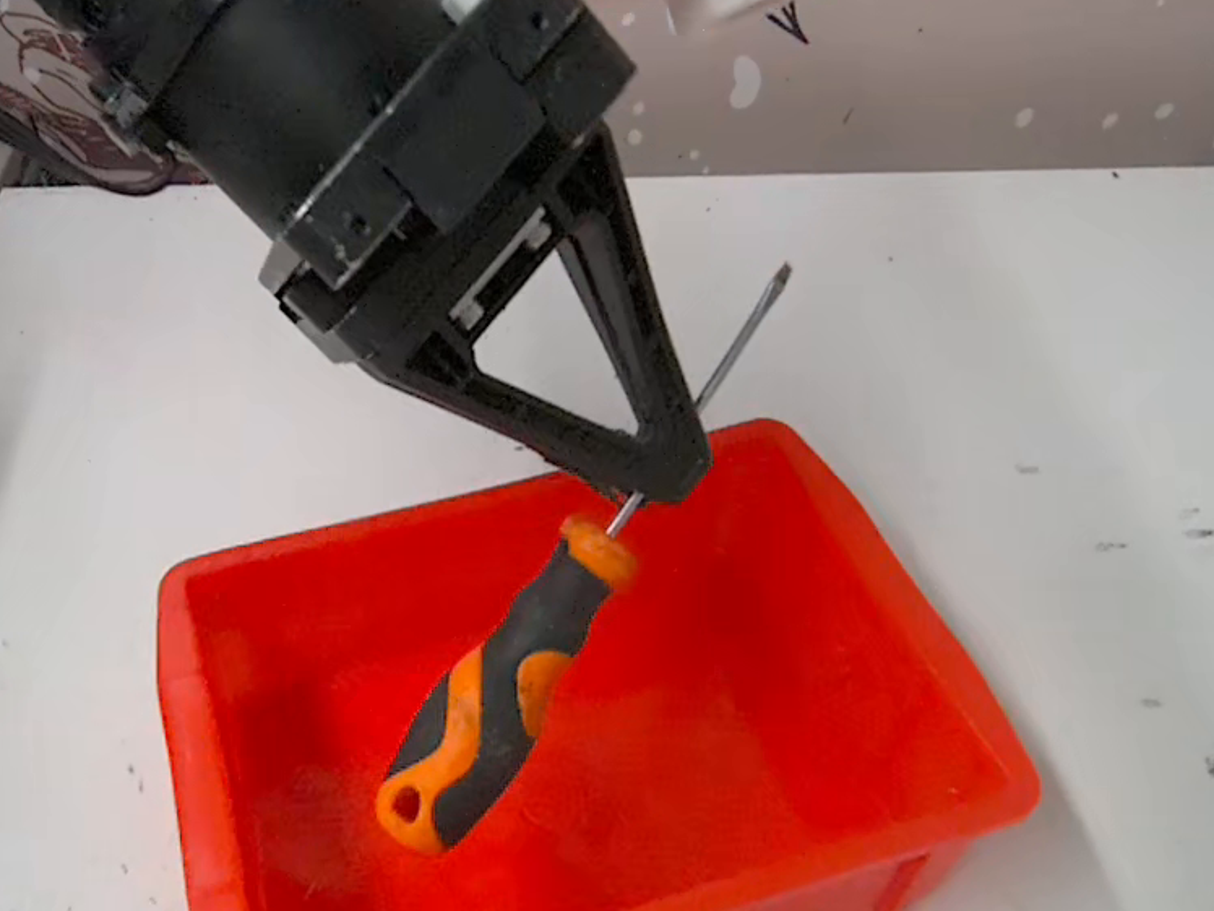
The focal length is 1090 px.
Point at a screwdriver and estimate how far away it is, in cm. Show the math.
Location: (473, 734)
Opposite edges: (406, 846), (598, 526)
Span in the image = sqrt((598 - 406)^2 + (846 - 526)^2) = 373 px
Physical span ≈ 7.8 cm
Distance from the camera = focal length * physical span / span in the image = 1090 * 7.8 / 373 = 22.8 cm
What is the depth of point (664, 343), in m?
0.24
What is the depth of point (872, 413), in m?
0.43
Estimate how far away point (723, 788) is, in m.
0.32
